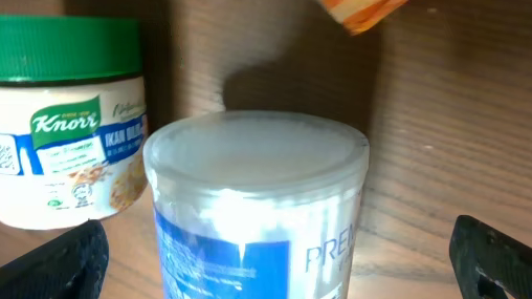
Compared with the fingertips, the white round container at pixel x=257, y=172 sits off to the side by 0.005 metres left.
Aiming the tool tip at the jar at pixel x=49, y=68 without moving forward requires 0.079 metres left and 0.040 metres up.
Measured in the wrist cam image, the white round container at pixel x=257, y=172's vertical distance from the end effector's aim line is 0.016 metres up.
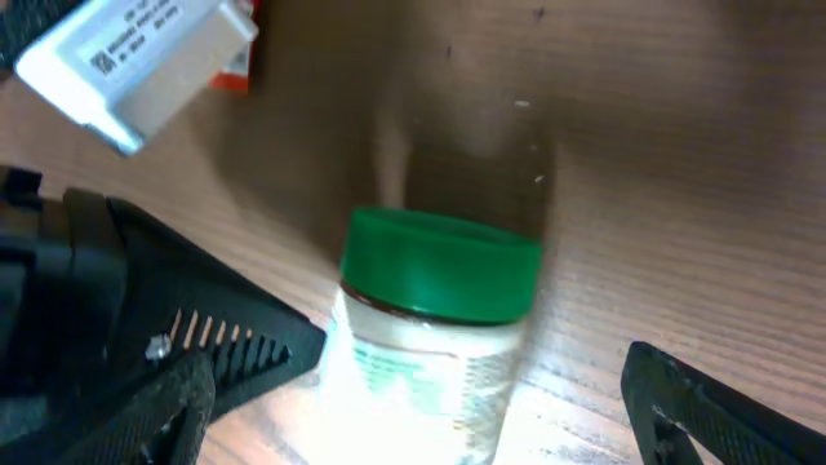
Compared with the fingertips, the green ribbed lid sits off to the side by 0.010 metres right.
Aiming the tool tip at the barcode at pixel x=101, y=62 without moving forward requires 0.058 metres left and 0.067 metres up.
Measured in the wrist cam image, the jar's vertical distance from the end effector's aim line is 0.005 metres up.
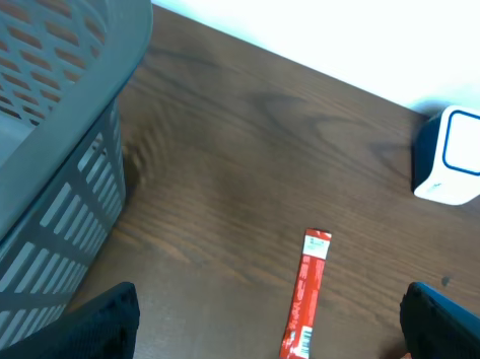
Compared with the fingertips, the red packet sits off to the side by 0.030 metres right.
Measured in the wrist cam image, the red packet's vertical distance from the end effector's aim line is 0.266 metres down.
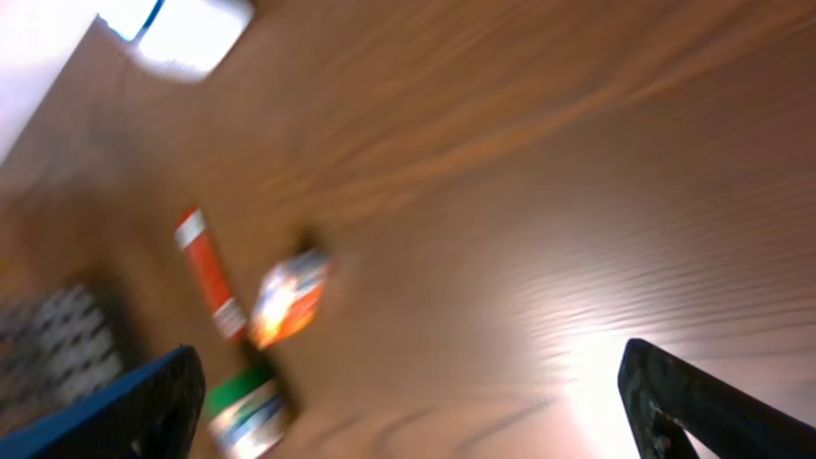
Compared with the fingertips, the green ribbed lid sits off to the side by 0.183 metres left.
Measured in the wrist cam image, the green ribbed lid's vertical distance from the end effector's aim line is 0.258 metres down.
